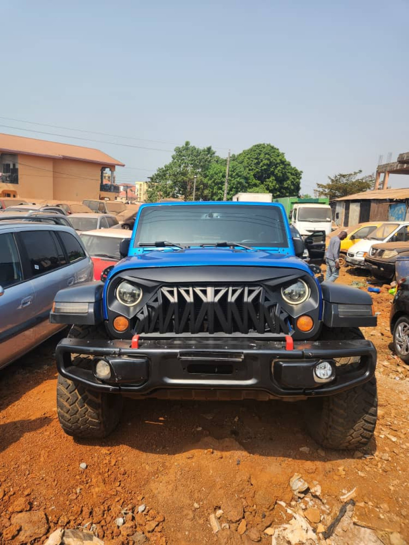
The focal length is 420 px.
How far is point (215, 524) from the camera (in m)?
2.469
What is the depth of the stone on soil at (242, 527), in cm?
244.7
